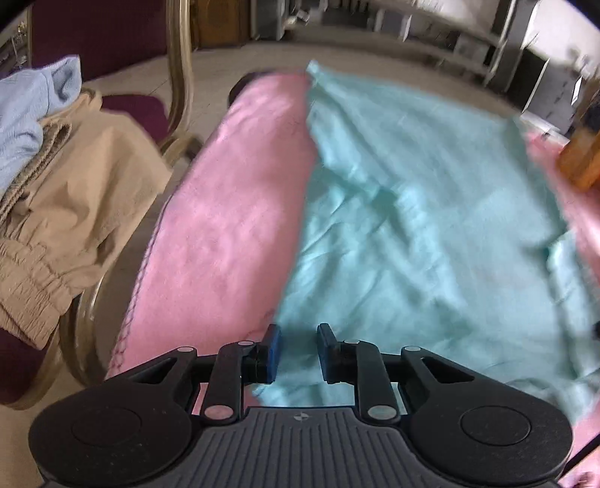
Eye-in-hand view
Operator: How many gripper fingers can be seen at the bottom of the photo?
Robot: There are two gripper fingers.
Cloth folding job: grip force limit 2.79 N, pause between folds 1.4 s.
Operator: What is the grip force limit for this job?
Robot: 2.79 N
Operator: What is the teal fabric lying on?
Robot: A pink cloth
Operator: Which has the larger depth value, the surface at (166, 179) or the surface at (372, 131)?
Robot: The surface at (372, 131).
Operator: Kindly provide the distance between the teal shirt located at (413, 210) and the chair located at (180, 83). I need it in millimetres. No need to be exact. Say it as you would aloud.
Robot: Three hundred ten millimetres.
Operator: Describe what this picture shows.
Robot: A black two-fingered gripper is held over a teal piece of fabric spread on a pink cloth, with clothes on a chair to the left.
